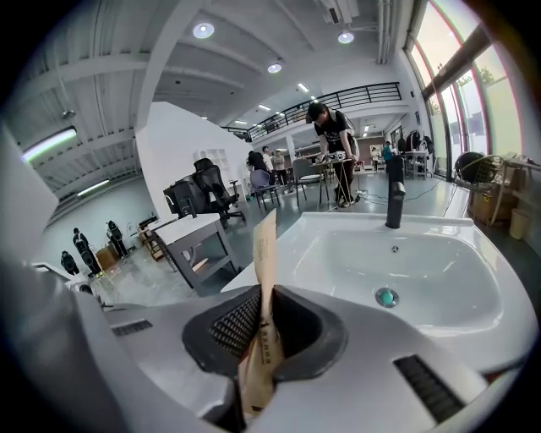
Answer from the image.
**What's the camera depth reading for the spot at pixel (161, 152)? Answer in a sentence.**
The camera is separated from the spot at pixel (161, 152) by 2.2 meters.

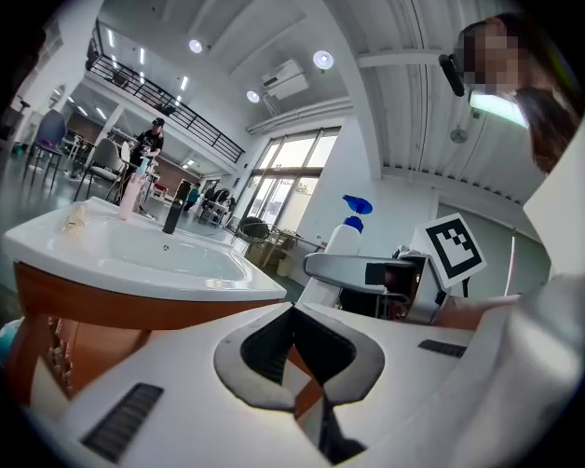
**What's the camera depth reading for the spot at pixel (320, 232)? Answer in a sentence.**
The camera is separated from the spot at pixel (320, 232) by 2.7 meters.

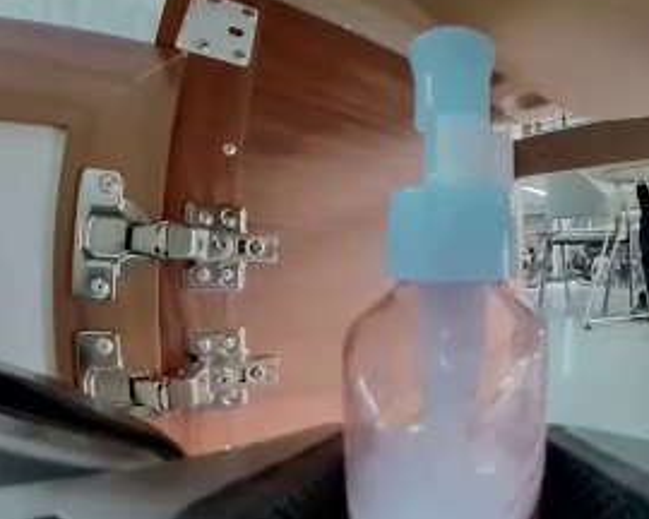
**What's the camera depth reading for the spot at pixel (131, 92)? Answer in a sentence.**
The camera is separated from the spot at pixel (131, 92) by 0.2 meters.

